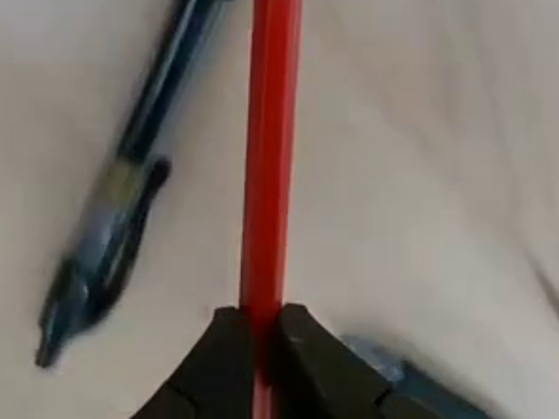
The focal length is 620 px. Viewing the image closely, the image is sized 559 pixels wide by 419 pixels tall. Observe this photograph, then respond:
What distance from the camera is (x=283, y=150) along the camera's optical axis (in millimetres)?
99

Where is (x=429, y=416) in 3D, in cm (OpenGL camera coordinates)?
(1.6, -2.3, -6.9)

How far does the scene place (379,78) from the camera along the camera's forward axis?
12.4cm

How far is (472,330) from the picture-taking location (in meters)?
0.15

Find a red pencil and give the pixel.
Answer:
(271, 109)

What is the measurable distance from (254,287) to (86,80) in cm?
5.3

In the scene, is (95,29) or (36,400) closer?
(95,29)

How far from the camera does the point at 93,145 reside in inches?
4.81

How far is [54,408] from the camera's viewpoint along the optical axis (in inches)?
5.74

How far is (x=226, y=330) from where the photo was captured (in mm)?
91

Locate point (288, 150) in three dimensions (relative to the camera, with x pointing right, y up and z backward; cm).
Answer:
(0.1, 0.9, -9.9)

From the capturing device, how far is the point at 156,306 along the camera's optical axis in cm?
13.8

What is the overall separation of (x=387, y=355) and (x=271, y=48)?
0.278 feet

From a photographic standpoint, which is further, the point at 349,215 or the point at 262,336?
the point at 349,215

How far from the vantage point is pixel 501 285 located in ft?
0.48

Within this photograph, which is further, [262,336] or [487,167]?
[487,167]

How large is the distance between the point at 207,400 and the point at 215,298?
2.82 inches

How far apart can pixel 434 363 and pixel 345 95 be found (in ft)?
0.23
